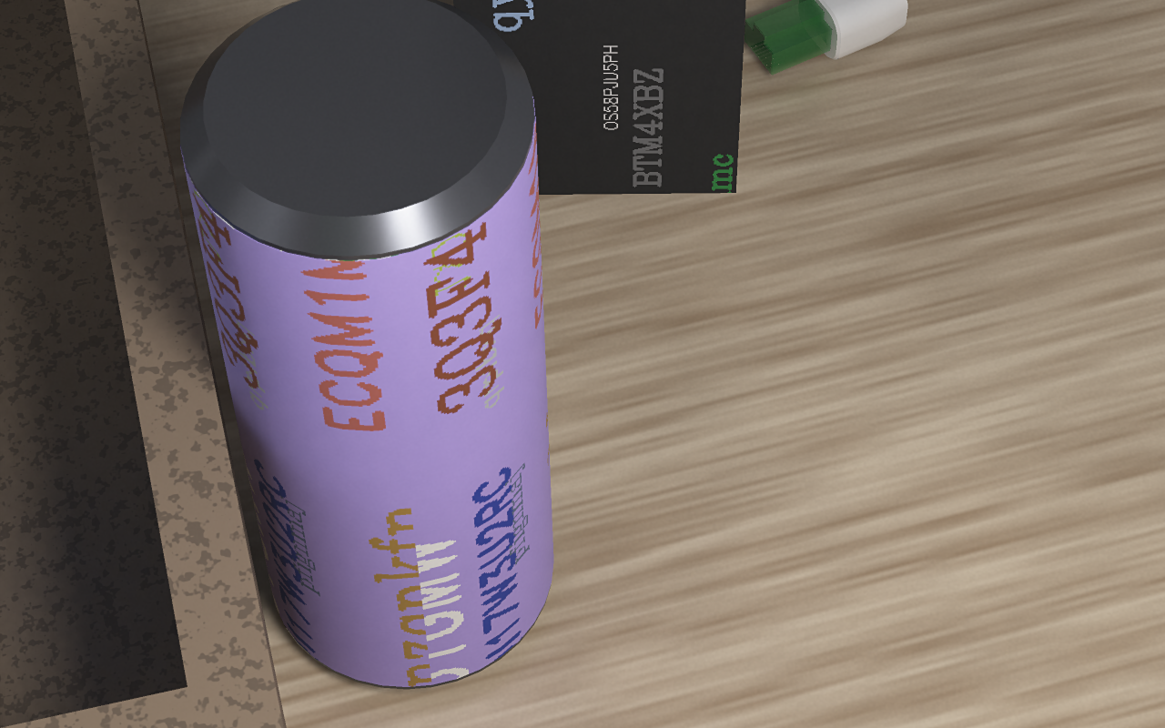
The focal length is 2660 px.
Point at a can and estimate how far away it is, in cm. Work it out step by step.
Pixel: (381, 327)
Endpoints: (222, 349), (543, 336)
Apparent size = sqrt((543 - 222)^2 + (349 - 336)^2) = 321 px
Physical size ≈ 5.1 cm
Distance = focal length * physical size / apparent size = 2660 * 5.1 / 321 = 42.3 cm
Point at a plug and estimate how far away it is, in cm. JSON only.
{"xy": [820, 29], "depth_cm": 56.9}
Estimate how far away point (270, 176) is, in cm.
38.5
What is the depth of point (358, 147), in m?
0.388
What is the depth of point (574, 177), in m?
0.551
